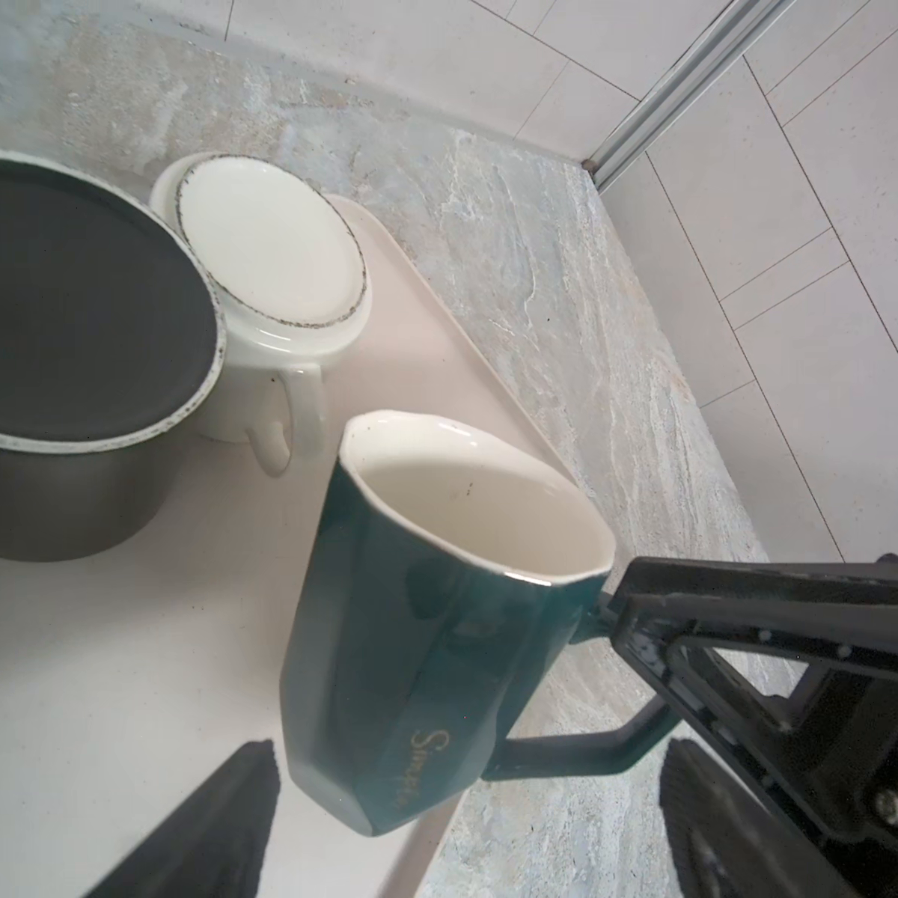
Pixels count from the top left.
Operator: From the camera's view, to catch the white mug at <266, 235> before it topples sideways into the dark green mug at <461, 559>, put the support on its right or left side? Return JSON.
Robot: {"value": "right"}
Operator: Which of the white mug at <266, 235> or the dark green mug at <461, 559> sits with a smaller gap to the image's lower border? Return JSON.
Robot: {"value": "the dark green mug"}
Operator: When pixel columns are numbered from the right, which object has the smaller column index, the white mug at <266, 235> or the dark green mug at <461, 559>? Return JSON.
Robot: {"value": "the dark green mug"}
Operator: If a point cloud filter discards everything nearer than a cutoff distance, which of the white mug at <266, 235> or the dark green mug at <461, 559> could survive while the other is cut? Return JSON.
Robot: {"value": "the white mug"}
